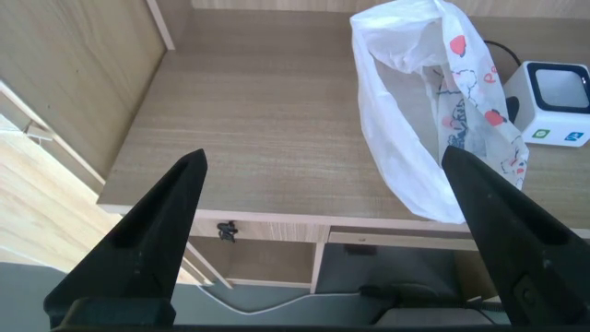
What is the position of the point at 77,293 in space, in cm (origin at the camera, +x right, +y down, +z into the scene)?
(-4.9, 2.7, 7.0)

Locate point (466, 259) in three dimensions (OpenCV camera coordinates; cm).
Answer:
(57.5, 28.3, 101.7)

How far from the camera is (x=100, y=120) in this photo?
1.443 feet

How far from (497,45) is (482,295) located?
717 mm

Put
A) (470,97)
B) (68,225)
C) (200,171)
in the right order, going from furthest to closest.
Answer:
(68,225) → (470,97) → (200,171)

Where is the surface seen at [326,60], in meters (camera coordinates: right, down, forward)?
(0.063, -0.211, 0.572)

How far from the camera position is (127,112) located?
1.631 feet

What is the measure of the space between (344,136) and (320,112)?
6.3 cm

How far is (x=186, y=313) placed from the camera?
1.01 metres

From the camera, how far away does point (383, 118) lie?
1.205 feet

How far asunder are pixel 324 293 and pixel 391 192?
0.72m

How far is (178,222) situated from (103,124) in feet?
1.41

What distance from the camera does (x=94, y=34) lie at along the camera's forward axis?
0.41 m

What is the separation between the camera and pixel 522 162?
0.38 m

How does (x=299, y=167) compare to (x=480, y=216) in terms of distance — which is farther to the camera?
(x=299, y=167)

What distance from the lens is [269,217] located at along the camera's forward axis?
1.342 feet

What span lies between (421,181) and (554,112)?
254 millimetres

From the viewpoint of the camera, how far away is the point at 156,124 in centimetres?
48.8

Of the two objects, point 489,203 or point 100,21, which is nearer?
point 489,203

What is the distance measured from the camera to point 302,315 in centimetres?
100.5

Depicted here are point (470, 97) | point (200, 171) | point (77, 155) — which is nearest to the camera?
point (200, 171)

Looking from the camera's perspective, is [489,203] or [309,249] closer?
[489,203]

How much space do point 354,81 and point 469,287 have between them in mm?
826
